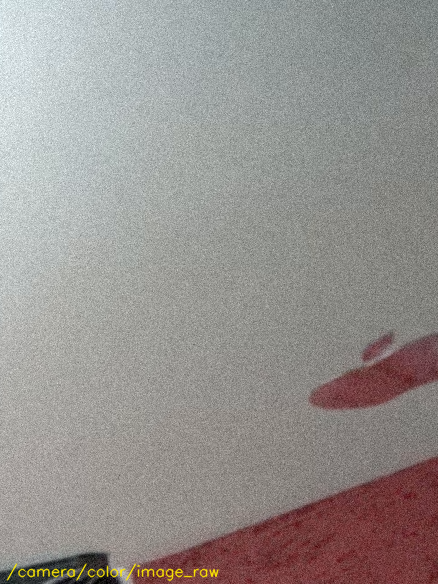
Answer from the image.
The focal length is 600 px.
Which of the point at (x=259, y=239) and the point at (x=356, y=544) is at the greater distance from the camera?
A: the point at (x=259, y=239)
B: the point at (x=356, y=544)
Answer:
B
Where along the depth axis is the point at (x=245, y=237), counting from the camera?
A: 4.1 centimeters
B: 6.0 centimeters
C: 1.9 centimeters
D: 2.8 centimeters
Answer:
B
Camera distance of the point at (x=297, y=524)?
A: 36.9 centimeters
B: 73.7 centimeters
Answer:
B
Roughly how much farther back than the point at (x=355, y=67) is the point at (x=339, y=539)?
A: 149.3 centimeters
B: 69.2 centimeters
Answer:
B
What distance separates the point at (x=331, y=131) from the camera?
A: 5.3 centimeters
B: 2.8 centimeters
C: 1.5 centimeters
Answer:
A
